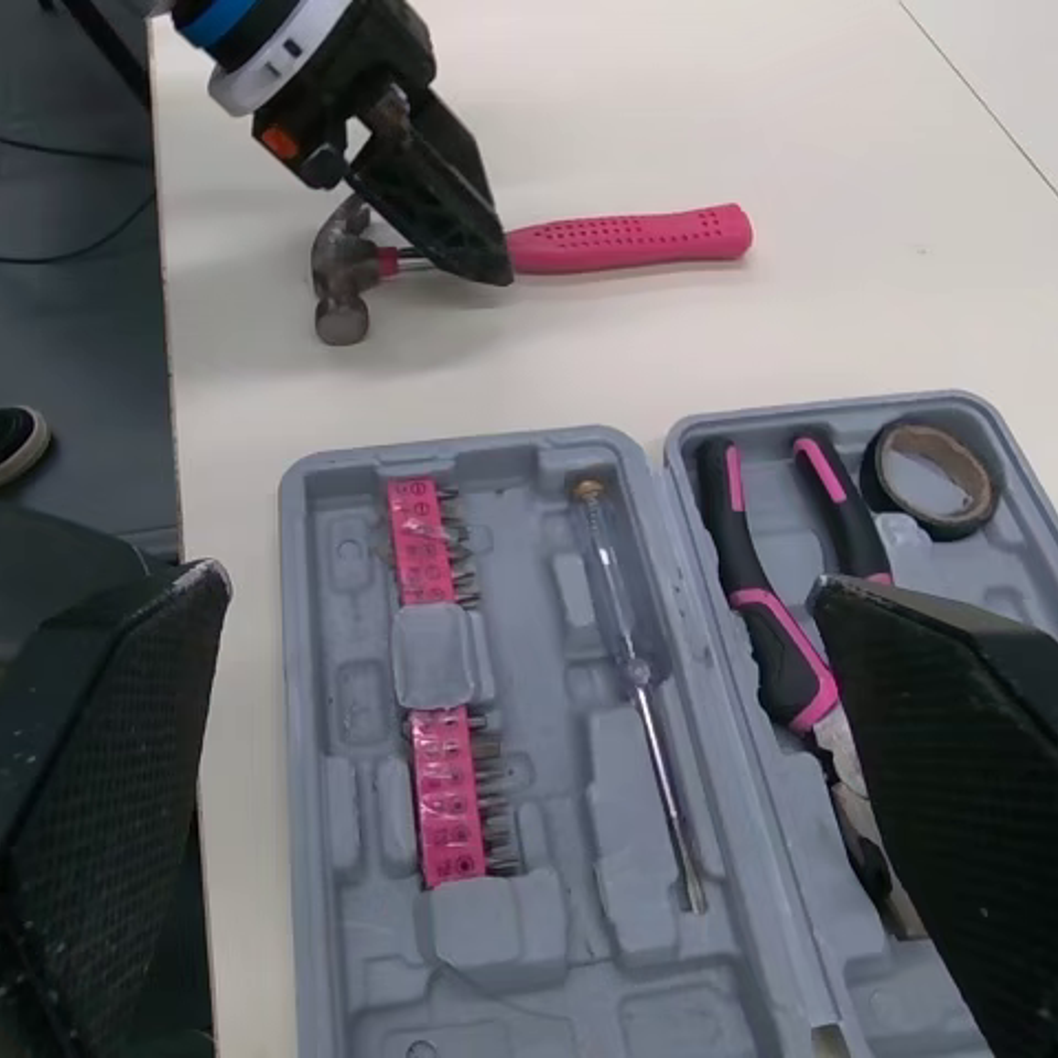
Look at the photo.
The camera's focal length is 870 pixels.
**Question:** The black tape roll gets reached by a sideways scan starting at the image centre if the scan goes which way, left or right?
**Answer:** right

**Question:** Which way should I slide the picture under the crop box to centre the black tape roll, right or left?
**Answer:** left

